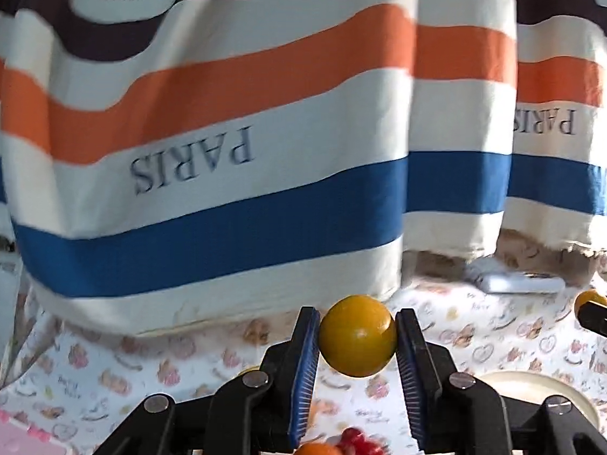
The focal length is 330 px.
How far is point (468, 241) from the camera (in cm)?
32.6
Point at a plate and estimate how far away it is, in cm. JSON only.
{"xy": [533, 388], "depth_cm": 38.9}
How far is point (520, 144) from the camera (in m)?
0.422
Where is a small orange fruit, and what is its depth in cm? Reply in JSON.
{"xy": [356, 332], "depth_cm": 10.6}
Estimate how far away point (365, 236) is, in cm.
25.6
